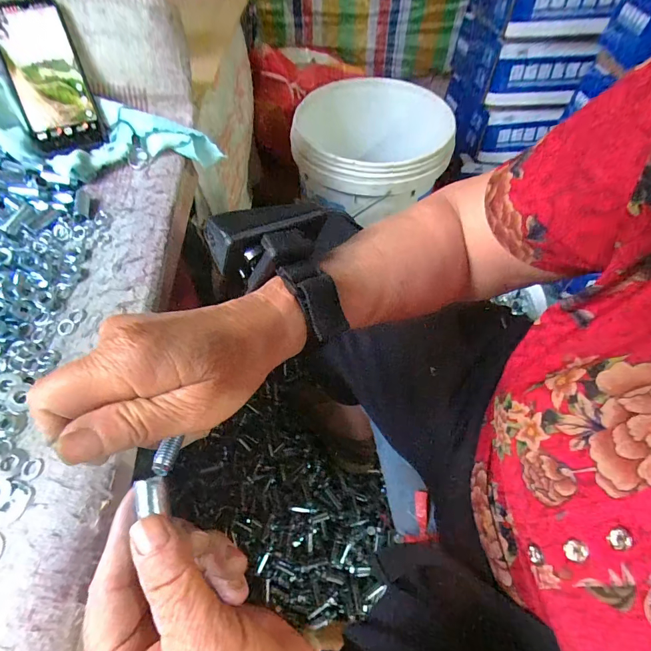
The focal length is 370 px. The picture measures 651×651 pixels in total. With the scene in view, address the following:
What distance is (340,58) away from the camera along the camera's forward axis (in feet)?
3.784

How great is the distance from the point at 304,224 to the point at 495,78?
0.876 m

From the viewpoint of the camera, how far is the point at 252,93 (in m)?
0.860

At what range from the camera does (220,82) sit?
2.170 ft

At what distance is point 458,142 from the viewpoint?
0.991m

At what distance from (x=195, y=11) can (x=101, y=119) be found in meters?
0.460

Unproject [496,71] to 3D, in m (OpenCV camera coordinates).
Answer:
(0.356, -0.529, 0.861)

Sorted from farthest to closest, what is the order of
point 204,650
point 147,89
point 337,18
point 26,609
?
point 337,18
point 147,89
point 26,609
point 204,650

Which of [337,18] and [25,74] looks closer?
[25,74]

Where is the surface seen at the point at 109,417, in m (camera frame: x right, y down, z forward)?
(-0.086, 0.037, 0.142)

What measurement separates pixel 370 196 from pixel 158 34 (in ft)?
1.275

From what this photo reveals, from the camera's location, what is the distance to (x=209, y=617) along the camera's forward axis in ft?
0.410

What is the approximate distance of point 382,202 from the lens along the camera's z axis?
0.715 metres

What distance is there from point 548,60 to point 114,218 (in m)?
0.905

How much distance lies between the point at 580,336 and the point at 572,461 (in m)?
0.078

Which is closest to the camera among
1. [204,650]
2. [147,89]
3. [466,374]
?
[204,650]

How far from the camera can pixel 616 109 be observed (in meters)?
0.210

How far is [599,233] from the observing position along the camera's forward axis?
218mm

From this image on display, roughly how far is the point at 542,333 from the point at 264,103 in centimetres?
80.6

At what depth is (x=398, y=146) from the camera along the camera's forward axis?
102.3 cm

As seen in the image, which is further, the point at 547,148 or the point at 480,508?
the point at 480,508

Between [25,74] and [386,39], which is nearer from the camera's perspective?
[25,74]

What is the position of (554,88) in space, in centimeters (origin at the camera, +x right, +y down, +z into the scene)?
(48.5, -50.0, 87.5)
